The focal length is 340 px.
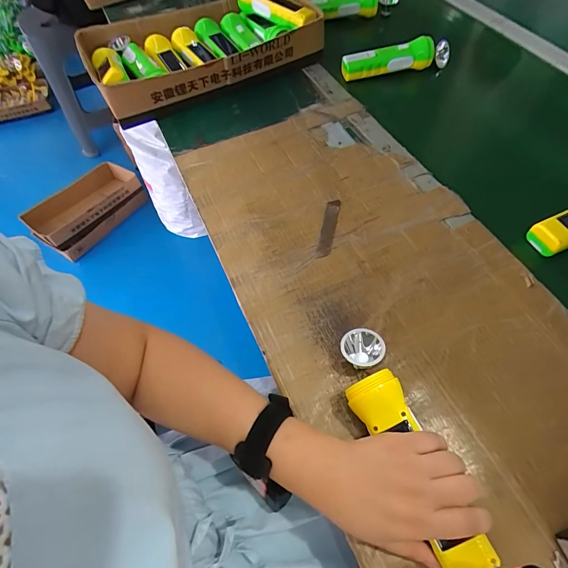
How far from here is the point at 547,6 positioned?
3.429 feet

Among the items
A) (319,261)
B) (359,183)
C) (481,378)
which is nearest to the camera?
(481,378)

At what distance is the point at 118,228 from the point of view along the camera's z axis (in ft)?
4.45

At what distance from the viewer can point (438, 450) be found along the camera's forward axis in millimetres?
278

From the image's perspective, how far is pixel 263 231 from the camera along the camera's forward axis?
466mm

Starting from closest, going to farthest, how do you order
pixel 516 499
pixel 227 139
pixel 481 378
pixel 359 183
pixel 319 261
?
pixel 516 499, pixel 481 378, pixel 319 261, pixel 359 183, pixel 227 139

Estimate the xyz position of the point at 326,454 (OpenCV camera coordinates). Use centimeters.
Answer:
(3.6, 14.2, 28.6)

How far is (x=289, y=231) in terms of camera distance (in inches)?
18.38

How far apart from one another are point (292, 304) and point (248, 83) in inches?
18.19

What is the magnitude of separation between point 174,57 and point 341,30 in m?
0.38

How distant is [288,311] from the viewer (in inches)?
16.10

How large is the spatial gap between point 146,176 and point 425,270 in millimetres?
1077

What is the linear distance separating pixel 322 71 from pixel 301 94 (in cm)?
10.3

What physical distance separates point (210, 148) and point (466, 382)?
49.6 centimetres

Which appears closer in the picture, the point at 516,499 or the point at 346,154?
the point at 516,499

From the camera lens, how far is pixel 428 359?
1.231ft

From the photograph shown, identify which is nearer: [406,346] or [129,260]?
[406,346]

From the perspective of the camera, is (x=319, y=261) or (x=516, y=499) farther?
(x=319, y=261)

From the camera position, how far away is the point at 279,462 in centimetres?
28.9

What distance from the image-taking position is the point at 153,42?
649mm

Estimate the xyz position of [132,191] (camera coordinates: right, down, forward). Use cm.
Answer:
(-59.1, -36.0, 134.1)

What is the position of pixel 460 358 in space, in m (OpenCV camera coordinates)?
(0.193, 0.081, 0.374)

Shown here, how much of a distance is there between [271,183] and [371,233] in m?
0.17
